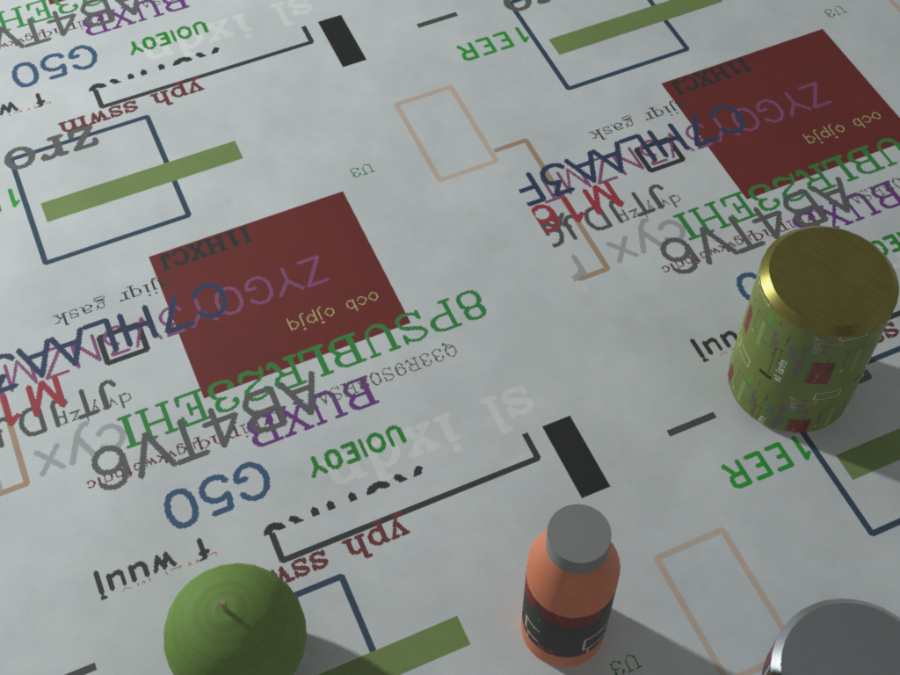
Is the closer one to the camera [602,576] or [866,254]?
[602,576]

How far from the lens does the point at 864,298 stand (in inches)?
26.90

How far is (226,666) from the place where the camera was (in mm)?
628

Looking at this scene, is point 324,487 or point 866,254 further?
point 324,487

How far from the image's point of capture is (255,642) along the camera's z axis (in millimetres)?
631

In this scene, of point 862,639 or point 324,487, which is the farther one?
point 324,487

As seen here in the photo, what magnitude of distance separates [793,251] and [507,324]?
0.621ft

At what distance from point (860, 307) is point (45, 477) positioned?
468 mm

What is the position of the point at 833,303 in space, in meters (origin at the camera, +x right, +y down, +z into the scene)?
(0.203, -0.018, 0.682)

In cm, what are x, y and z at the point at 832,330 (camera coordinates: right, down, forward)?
(20.0, -0.4, 67.4)

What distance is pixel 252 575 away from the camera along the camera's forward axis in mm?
653

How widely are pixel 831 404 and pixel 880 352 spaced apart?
0.080 meters

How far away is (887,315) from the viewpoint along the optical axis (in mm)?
681

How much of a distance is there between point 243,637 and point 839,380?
0.350 metres

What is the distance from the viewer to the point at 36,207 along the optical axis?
0.865 meters

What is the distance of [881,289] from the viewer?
27.02 inches

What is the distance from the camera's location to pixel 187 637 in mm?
634
